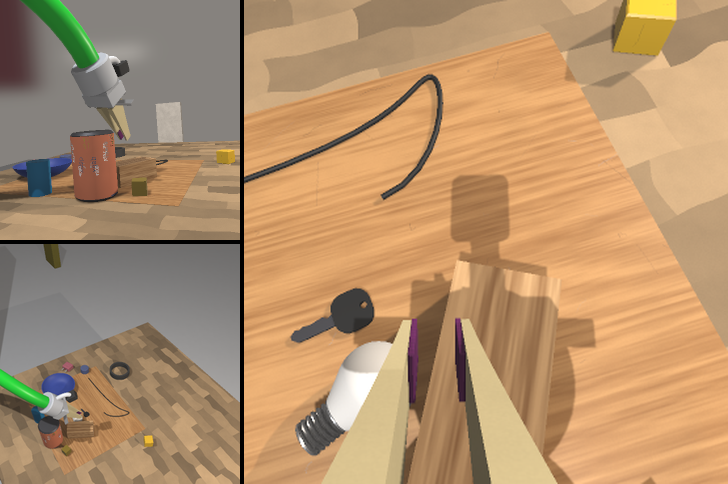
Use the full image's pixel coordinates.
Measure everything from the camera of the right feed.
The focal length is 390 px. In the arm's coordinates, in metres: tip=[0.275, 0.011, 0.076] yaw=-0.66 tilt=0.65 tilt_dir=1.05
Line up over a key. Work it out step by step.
Key: at (341, 316)
Where the gripper would land if it went straight down: (447, 354)
Error right in the picture: about -0.060 m
Error up in the picture: about 0.025 m
Picture right, in the arm's axes = (cos(yaw), sin(yaw)) = (cos(-0.66), sin(-0.66)) = (0.790, -0.613)
Picture up, in the arm's axes = (-sin(yaw), cos(yaw)) = (0.613, 0.790)
Move = error right * picture right + error up * picture up = -0.060 * (0.790, -0.613) + 0.025 * (0.613, 0.790) = (-0.032, 0.057) m
Goal = tip + move = (0.275, 0.011) + (-0.032, 0.057) = (0.243, 0.068) m
Distance to move = sqrt((-0.032)^2 + 0.057^2) = 0.065 m
Already lined up (within 0.02 m)? 0.065 >= 0.02, so no
